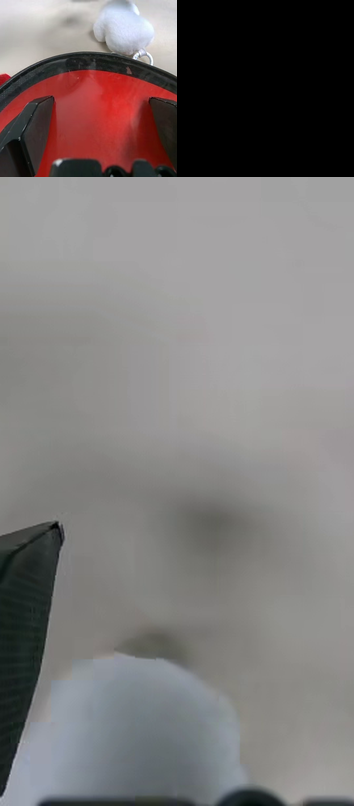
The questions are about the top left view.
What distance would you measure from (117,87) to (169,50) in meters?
0.082

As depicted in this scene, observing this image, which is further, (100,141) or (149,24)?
(149,24)

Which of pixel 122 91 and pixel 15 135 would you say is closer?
pixel 15 135

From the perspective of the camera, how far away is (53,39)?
163 millimetres

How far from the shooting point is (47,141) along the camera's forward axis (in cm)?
9.1

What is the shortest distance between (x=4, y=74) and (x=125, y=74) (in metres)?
0.104

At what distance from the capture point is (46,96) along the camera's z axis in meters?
0.108

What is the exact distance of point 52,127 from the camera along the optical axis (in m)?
0.097

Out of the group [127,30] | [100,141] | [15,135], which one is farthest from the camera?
[127,30]

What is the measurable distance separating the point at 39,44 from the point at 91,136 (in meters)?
0.115

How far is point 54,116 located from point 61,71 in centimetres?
3.8

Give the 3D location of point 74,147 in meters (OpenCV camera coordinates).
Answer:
(-0.009, 0.037, 0.091)

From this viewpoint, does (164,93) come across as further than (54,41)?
No

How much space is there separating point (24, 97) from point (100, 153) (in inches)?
2.60

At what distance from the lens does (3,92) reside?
10.3 centimetres

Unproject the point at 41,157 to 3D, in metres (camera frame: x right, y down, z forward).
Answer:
(-0.025, 0.037, 0.078)

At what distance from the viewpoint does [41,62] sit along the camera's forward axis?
118 millimetres

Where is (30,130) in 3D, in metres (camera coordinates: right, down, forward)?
(-0.026, 0.019, 0.065)

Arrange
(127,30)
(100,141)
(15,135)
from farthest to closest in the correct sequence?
(127,30)
(100,141)
(15,135)

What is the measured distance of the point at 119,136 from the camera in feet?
0.311

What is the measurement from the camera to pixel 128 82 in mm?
117

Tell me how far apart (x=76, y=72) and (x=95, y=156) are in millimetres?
66

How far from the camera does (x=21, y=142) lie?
5.9cm
